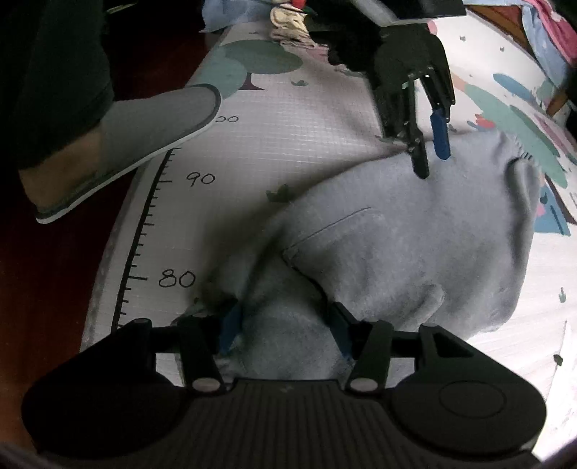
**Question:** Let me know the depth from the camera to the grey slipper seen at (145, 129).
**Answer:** 9.2 in

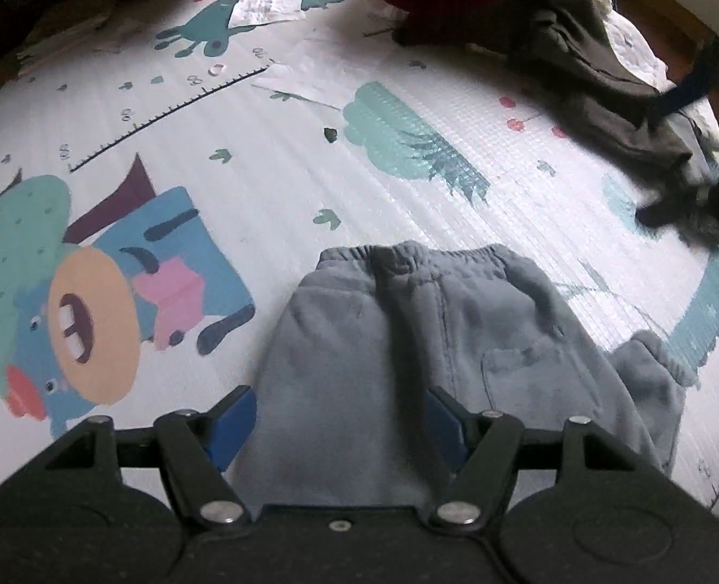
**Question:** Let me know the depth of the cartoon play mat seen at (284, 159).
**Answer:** 15.6 in

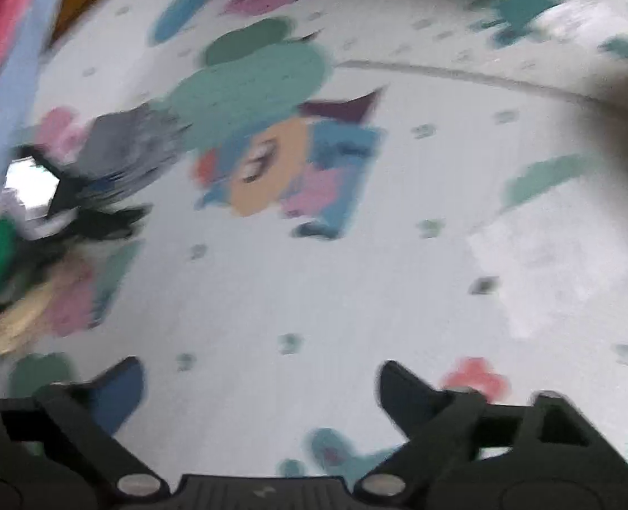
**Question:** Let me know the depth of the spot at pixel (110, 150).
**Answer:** 25.3 in

